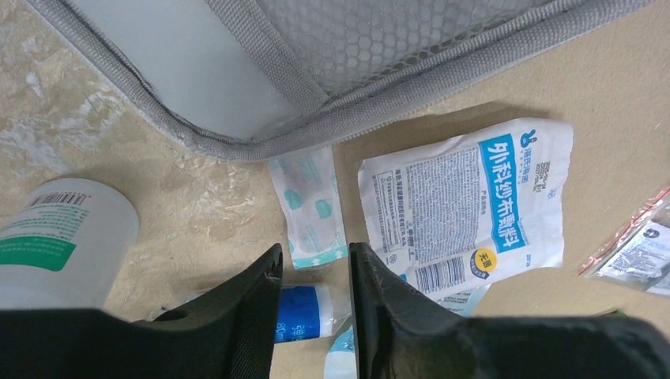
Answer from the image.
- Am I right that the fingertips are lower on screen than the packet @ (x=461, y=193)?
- yes
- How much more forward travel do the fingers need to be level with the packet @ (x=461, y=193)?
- 2.9 cm
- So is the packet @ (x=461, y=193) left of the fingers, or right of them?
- right
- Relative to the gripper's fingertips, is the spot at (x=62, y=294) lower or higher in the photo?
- lower
